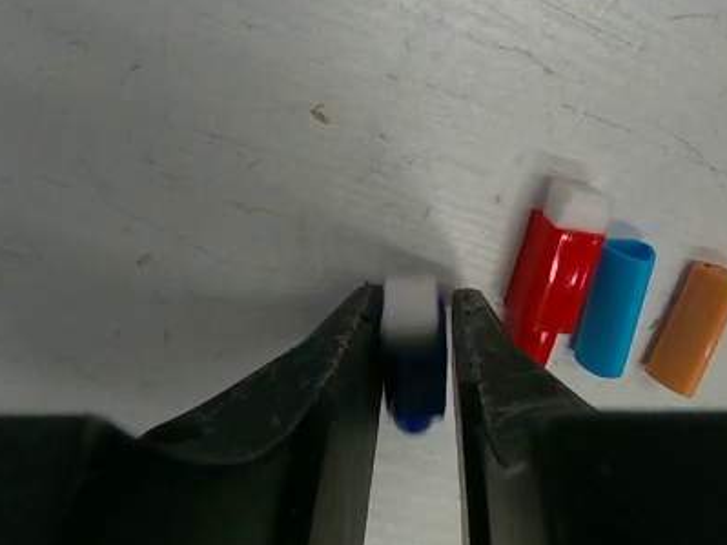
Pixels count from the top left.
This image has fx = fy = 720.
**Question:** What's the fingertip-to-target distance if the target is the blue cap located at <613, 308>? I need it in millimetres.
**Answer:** 44 millimetres

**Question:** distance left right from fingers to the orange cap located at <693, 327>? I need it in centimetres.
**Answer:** 6.4 centimetres to the right

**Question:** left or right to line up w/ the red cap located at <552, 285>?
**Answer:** Right

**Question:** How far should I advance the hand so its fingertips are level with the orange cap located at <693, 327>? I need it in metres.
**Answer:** 0.006 metres

